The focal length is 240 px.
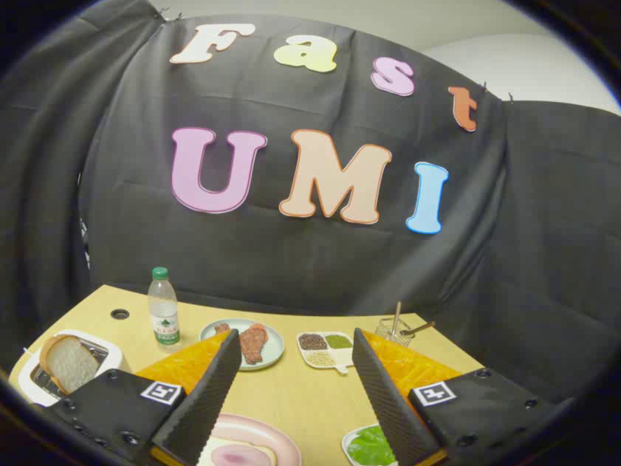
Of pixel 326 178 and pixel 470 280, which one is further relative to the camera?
pixel 470 280

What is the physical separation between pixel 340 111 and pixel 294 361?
910 millimetres

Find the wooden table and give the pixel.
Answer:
(294, 398)

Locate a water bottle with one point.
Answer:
(163, 309)

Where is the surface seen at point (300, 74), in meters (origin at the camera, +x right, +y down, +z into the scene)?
(-0.033, -0.668, 0.704)

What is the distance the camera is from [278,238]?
0.814m

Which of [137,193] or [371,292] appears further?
[371,292]

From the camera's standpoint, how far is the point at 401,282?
89.8 cm

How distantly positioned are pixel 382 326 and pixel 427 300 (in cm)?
41.1

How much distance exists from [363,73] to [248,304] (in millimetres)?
1125

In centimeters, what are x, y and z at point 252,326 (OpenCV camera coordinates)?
(-16.0, 29.3, 60.7)

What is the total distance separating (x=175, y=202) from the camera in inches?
28.26

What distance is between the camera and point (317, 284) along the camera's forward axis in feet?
2.847

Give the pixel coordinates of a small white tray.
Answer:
[351, 456]

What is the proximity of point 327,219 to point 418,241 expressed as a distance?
0.390 m

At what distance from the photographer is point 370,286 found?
2.970 ft

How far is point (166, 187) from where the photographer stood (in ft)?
2.280

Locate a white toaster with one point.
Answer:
(43, 387)

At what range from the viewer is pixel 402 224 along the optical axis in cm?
88.6

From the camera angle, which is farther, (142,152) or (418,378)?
(142,152)

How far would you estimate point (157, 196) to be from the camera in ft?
2.267

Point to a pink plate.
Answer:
[272, 435]
